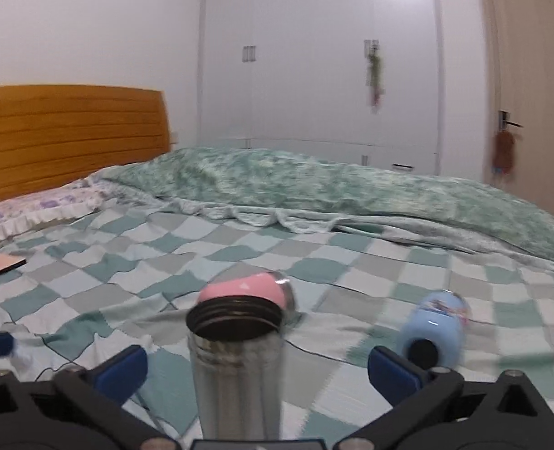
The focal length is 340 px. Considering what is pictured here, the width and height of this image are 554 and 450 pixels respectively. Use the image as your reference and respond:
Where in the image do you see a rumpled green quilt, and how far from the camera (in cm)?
(349, 195), 96.9 cm

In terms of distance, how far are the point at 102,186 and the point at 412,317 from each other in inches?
46.55

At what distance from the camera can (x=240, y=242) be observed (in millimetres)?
805

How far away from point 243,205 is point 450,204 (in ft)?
2.049

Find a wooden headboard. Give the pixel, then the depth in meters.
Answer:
(27, 141), 1.170 meters

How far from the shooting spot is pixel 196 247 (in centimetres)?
75.7

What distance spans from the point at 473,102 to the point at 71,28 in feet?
7.465

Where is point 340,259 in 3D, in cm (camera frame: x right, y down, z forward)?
(13.5, 7.1, 70.6)

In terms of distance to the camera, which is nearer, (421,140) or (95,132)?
(95,132)

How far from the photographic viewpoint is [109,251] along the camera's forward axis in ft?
2.352

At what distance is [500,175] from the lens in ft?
5.584

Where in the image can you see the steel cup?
(236, 368)

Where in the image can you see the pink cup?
(247,288)

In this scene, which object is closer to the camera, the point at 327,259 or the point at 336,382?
the point at 336,382

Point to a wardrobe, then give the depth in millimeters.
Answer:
[317, 55], 2007 millimeters

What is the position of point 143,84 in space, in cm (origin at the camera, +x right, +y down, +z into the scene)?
(-83.5, -92.6, 191.5)

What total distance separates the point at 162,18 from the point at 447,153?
2.037 m

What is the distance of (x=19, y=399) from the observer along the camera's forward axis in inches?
2.20

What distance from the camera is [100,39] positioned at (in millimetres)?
1515

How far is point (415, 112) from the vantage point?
184.9 centimetres

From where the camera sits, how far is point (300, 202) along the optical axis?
39.57 inches

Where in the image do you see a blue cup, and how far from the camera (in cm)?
[435,331], 33.2 cm

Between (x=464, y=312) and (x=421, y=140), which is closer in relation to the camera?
(x=464, y=312)
